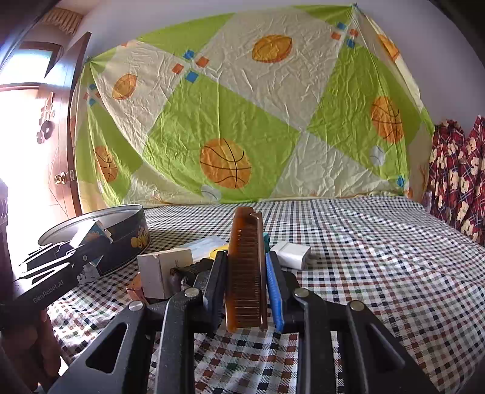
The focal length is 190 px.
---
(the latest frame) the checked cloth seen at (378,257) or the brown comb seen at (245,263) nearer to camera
The brown comb
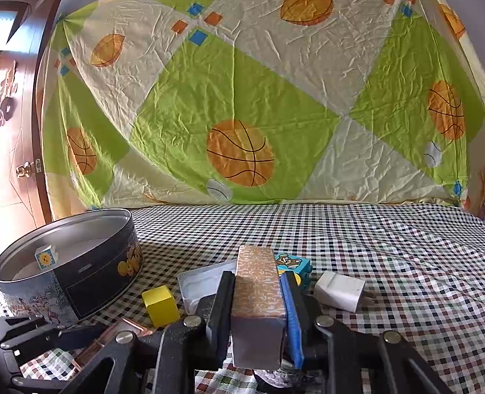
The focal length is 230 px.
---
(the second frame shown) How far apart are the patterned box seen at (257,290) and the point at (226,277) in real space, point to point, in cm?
1.6 cm
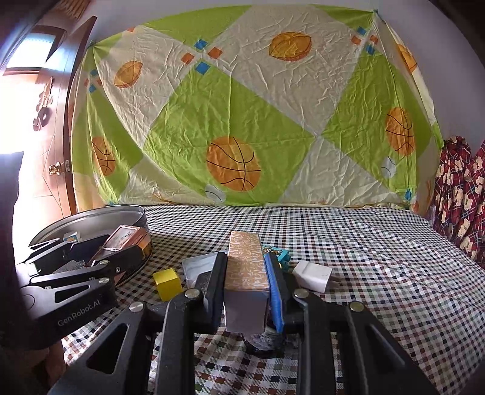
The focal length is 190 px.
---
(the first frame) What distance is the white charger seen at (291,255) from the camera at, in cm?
22.5 cm
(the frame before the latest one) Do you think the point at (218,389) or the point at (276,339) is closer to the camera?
The point at (276,339)
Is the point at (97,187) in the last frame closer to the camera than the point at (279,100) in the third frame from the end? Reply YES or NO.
NO
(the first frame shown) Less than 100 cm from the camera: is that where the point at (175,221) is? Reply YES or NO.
YES
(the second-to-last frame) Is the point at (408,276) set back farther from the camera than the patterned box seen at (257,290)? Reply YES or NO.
YES
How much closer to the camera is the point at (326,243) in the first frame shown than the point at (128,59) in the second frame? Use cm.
20.7 cm
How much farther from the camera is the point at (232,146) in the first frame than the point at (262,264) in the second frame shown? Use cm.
39.6 cm
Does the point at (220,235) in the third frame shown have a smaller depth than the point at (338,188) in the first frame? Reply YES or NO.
YES
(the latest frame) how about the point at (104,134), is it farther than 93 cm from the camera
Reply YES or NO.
NO
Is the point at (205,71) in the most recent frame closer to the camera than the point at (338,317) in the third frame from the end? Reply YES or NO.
NO
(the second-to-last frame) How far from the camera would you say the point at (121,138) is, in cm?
56.6 cm
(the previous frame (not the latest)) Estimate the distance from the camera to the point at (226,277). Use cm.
10.8 cm
